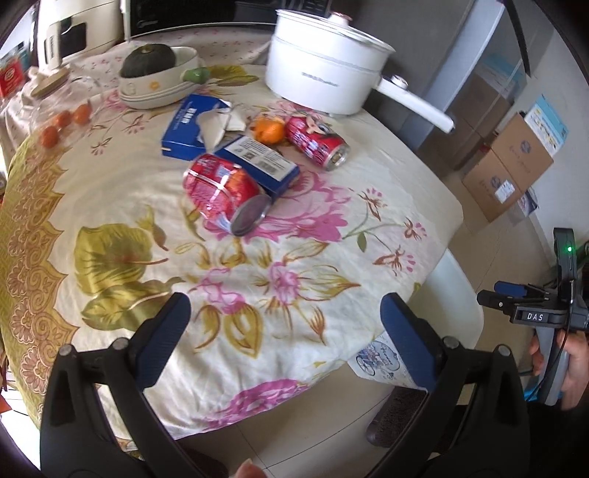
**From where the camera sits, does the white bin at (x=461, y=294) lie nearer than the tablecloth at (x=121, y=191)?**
no

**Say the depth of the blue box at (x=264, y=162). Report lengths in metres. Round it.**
0.25 metres

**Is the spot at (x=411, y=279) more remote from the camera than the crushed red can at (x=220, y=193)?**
yes

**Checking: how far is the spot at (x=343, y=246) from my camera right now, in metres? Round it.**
0.24 metres

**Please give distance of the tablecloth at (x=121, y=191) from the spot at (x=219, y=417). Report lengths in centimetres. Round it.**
26 centimetres

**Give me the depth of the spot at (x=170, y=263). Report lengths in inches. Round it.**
8 inches

